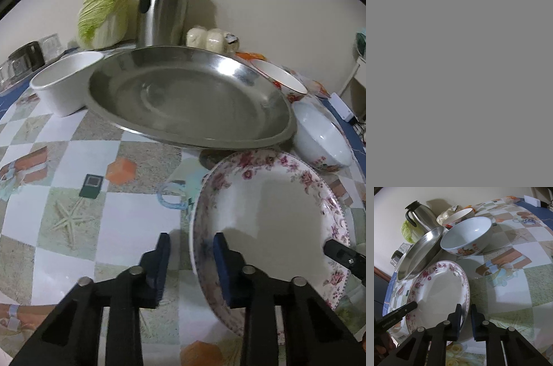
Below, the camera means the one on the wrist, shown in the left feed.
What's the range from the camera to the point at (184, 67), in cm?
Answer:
The camera is 22.2 cm from the point at (184, 67).
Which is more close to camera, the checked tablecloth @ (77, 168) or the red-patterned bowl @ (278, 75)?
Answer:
That's the checked tablecloth.
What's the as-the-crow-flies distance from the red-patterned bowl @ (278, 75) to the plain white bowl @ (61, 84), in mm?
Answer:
Around 362 mm, point to point.
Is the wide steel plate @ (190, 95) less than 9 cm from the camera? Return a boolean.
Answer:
False
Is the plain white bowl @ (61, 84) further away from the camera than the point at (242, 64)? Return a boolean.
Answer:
False
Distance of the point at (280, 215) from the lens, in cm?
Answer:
That's 14.8 cm.
